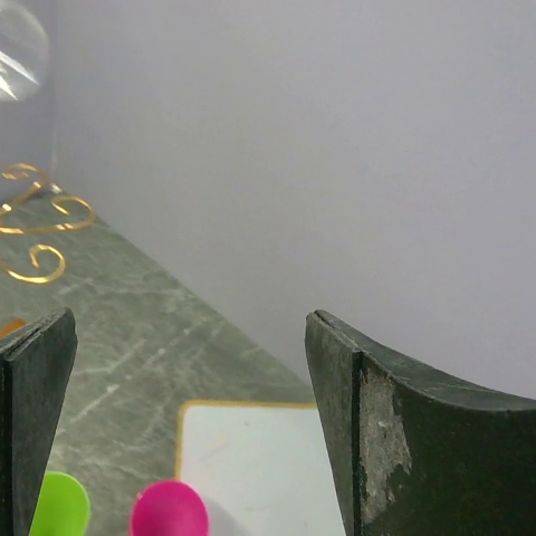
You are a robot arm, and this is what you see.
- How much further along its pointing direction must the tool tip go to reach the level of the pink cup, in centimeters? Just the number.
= 2.1
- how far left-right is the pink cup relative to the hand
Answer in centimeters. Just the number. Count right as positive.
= -4.3
